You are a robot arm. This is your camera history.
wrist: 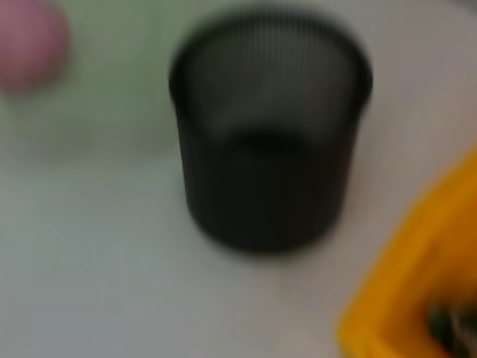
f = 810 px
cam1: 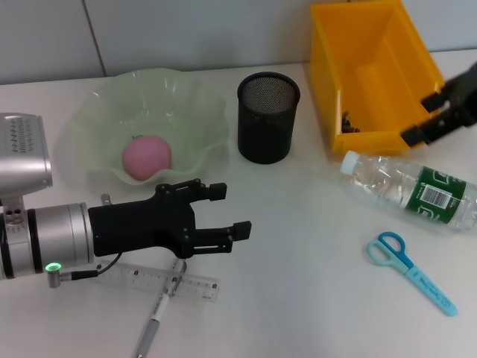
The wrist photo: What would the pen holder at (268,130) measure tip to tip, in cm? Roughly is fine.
12

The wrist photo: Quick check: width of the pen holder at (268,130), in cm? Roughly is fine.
8

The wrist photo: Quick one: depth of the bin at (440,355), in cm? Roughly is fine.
35

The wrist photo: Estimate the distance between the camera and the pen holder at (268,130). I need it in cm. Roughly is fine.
42

